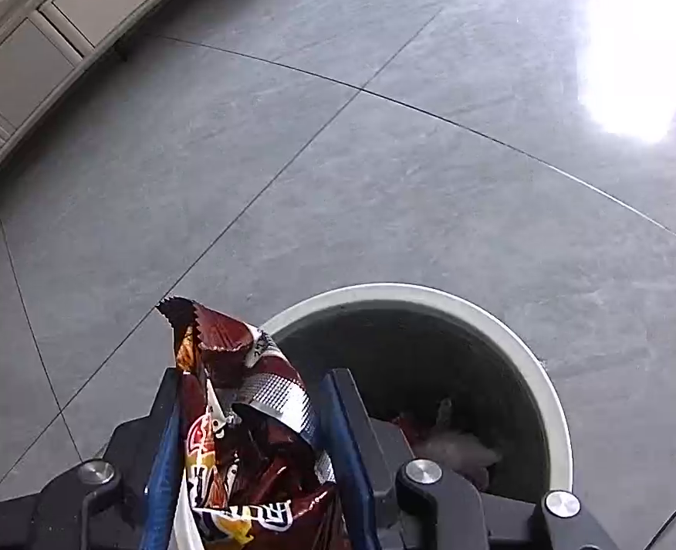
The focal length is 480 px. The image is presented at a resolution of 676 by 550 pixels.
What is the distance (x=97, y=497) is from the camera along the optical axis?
0.069 metres

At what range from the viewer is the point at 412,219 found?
0.666 m

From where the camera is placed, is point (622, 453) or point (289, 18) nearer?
point (622, 453)

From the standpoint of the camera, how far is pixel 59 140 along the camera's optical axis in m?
1.271

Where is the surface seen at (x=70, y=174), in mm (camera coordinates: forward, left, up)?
(1116, 713, 272)

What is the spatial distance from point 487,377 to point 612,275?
32.7 cm

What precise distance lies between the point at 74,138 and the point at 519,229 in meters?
1.243

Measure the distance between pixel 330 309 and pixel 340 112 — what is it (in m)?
0.599

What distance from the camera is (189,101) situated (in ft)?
3.441

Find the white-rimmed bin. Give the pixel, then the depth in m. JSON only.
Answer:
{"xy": [545, 382], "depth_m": 0.250}

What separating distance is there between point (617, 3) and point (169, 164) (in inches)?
40.23

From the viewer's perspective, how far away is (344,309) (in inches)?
12.73

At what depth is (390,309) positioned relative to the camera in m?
0.315

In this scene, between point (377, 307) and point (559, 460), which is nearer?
point (559, 460)

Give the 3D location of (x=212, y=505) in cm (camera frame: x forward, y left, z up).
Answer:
(9.5, 2.6, -5.2)

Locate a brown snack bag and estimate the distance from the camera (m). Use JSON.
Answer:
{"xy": [263, 490], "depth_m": 0.102}

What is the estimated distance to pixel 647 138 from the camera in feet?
1.905

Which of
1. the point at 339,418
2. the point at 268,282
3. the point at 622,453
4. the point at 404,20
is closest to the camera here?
the point at 339,418

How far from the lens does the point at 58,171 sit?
1.166 metres
